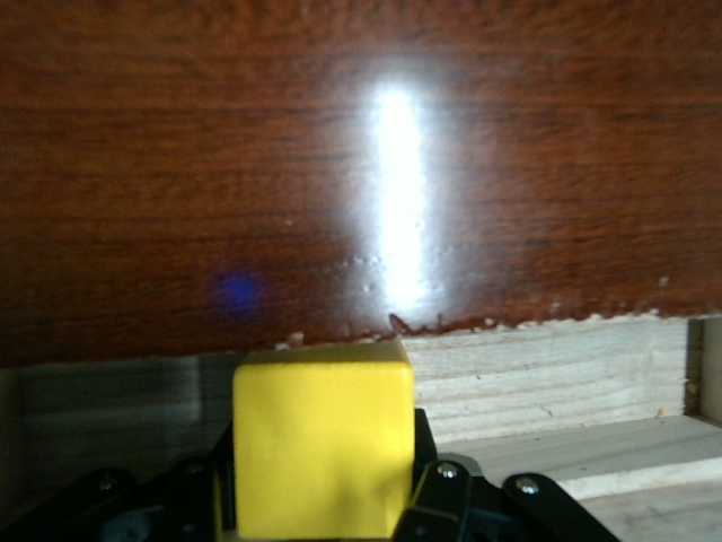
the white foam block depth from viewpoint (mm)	Not found.
